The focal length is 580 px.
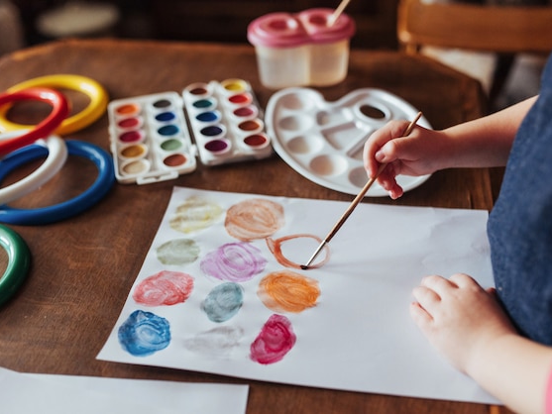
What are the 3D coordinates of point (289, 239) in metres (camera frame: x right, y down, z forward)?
(0.02, 0.04, 0.65)

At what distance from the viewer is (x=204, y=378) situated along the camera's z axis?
51 centimetres

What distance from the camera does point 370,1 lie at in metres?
2.11

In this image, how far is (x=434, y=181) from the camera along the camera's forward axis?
723 mm

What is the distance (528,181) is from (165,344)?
1.21 ft

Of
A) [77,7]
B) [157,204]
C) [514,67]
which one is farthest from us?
[77,7]

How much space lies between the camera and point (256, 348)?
0.53 meters

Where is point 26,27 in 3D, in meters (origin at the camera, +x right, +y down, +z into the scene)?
(-0.87, -0.63, 2.02)

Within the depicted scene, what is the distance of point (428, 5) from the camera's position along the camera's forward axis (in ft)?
3.70

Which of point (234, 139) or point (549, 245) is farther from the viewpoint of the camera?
point (234, 139)

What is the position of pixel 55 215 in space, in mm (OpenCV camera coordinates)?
(-258, 10, 680)

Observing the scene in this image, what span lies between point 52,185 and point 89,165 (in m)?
0.06

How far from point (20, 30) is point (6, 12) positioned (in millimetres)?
102

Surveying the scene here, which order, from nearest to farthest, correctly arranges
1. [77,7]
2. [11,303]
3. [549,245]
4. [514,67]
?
1. [549,245]
2. [11,303]
3. [514,67]
4. [77,7]

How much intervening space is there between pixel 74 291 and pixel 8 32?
1408 mm

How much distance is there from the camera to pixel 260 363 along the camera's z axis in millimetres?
517

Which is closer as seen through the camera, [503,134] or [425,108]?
[503,134]

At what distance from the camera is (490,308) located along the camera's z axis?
53 centimetres

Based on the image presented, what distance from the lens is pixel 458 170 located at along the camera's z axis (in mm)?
735

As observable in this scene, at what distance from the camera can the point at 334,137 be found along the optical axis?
80 cm

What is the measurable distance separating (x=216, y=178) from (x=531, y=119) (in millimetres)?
375

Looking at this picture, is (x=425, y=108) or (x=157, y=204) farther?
(x=425, y=108)

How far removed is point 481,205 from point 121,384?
45 cm
